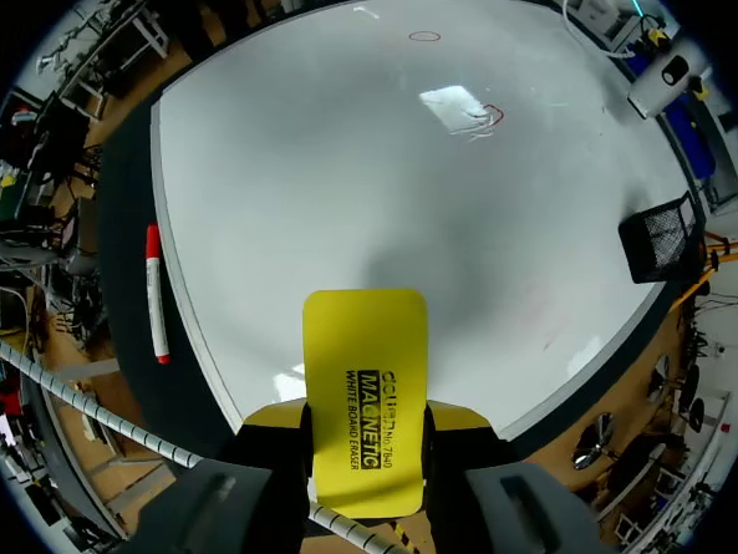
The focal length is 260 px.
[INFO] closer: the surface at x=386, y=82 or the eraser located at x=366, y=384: The eraser located at x=366, y=384
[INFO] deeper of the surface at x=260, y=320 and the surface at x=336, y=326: The surface at x=260, y=320
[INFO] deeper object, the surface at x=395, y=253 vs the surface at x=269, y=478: The surface at x=395, y=253
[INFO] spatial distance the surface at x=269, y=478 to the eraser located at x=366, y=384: 5 cm
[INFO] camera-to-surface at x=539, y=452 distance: 18 cm
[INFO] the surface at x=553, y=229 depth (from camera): 19 cm
